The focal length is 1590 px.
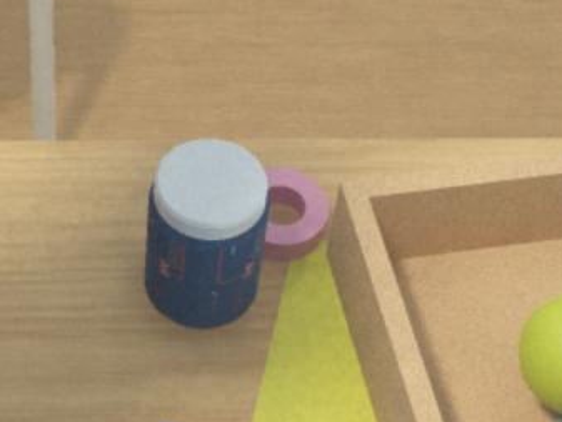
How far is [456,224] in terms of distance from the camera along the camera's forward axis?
1.01 meters

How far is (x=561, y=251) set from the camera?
1.05m

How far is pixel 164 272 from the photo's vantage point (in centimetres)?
95.2

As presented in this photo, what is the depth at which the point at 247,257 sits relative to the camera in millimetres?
941

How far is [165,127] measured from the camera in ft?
7.06

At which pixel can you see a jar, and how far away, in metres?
(205,234), 0.911 metres

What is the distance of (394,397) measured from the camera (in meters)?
0.92

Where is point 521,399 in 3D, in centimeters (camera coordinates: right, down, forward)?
(14.3, 11.2, 98.1)

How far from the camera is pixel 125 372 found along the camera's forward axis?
3.175 ft

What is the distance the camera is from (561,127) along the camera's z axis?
221.9 cm
